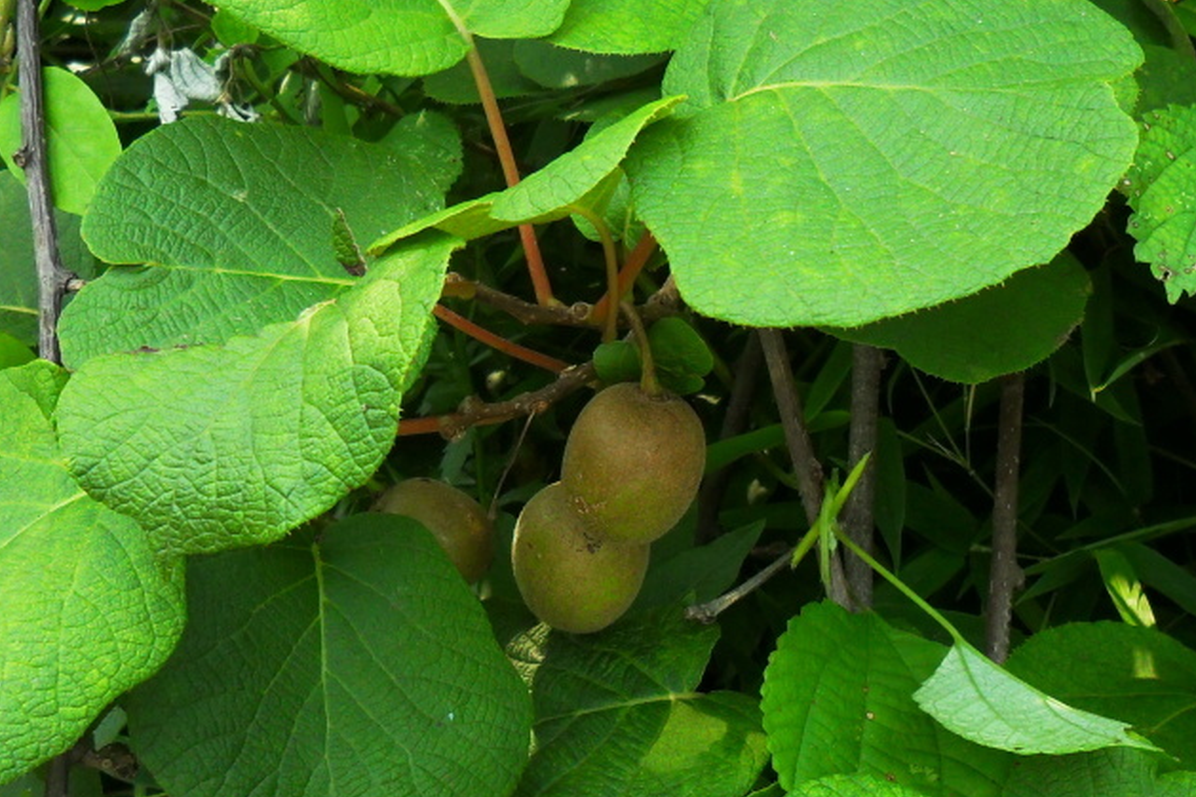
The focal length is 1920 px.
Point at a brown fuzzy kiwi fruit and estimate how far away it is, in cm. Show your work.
Location: (634, 463)
Opposite edges: (617, 539), (649, 394)
Size in pixels = sqrt((649 - 617)^2 + (539 - 394)^2) = 148 px
True size ≈ 4.2 cm
Distance = focal length * true size / size in pixels = 1920 * 4.2 / 148 = 54.5 cm
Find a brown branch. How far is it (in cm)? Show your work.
Location: (1003, 525)
Opposite edges: (995, 660), (1016, 373)
Size in pixels = sqrt((1016 - 995)^2 + (660 - 373)^2) = 288 px
True size ≈ 9.7 cm
Distance = focal length * true size / size in pixels = 1920 * 9.7 / 288 = 64.7 cm
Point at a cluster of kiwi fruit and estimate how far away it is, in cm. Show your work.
Location: (609, 506)
Opposite edges: (546, 624), (668, 394)
Size in pixels = sqrt((668 - 546)^2 + (624 - 394)^2) = 260 px
True size ≈ 7.6 cm
Distance = focal length * true size / size in pixels = 1920 * 7.6 / 260 = 56.1 cm
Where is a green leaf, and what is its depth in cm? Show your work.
Location: (879, 128)
Opposite edges: (639, 196), (1136, 52)
Size in pixels = sqrt((1136 - 639)^2 + (196 - 52)^2) = 517 px
True size ≈ 12.8 cm
Distance = focal length * true size / size in pixels = 1920 * 12.8 / 517 = 47.5 cm
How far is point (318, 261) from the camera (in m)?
0.53
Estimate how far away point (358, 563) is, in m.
0.56
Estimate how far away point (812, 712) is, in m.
0.54
